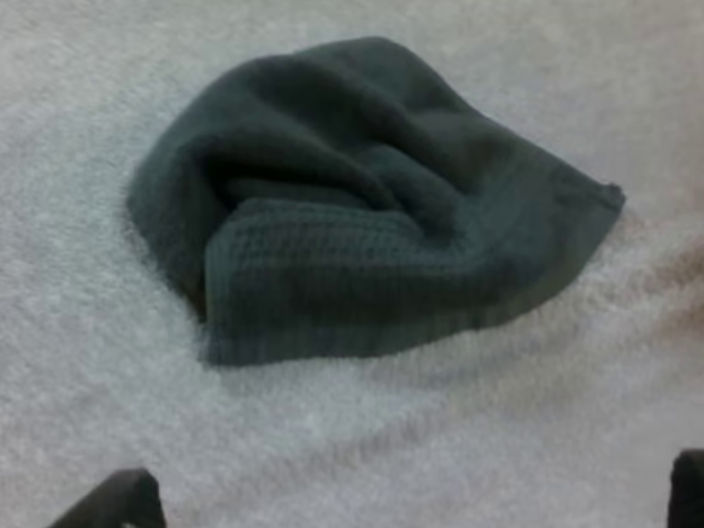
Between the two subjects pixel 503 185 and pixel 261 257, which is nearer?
pixel 261 257

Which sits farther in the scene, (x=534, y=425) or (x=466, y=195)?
(x=466, y=195)

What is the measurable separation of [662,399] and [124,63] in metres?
0.34

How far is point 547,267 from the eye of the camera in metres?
0.48

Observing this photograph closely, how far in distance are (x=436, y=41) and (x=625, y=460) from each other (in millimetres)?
287

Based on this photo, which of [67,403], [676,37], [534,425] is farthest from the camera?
[676,37]

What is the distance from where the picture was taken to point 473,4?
0.59 metres

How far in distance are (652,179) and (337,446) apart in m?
0.29

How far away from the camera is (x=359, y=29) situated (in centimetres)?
54.8

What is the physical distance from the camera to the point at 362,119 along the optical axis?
475 mm

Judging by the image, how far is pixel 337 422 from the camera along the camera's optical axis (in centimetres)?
40.0

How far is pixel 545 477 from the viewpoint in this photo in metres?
0.42

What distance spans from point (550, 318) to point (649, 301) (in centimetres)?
7.0

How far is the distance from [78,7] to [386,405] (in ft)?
0.91

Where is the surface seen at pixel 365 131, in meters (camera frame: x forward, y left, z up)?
(0.476, -0.007, 0.072)

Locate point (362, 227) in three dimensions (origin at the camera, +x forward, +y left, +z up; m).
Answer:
(0.427, -0.005, 0.018)

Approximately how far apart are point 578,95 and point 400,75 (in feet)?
0.47

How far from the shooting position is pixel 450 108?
51.2 centimetres

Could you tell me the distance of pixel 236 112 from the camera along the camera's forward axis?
440 mm

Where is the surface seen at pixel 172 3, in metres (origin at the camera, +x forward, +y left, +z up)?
(0.513, 0.103, 0.150)

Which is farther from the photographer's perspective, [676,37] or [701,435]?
[676,37]

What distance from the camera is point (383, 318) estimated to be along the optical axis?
0.43 m

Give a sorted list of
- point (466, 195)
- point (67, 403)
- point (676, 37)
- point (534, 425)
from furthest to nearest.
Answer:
point (676, 37) → point (466, 195) → point (534, 425) → point (67, 403)
